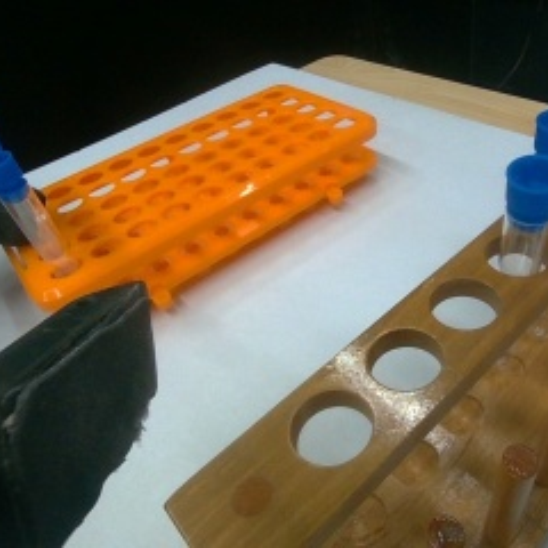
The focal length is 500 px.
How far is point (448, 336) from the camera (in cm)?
15.2
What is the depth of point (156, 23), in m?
1.051
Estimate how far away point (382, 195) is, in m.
0.364
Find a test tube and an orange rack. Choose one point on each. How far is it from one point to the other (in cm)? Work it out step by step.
Test tube: pixel (535, 172), depth ≈ 14.6 cm
Orange rack: pixel (158, 211), depth ≈ 29.7 cm
Gap across the image ≈ 16.7 cm
Depth gap = 29.7 − 14.6 = 15.1 cm
Straight-line distance = √(gap across the image² + depth gap²) = √(16.7² + 15.1²) = 22.5 cm
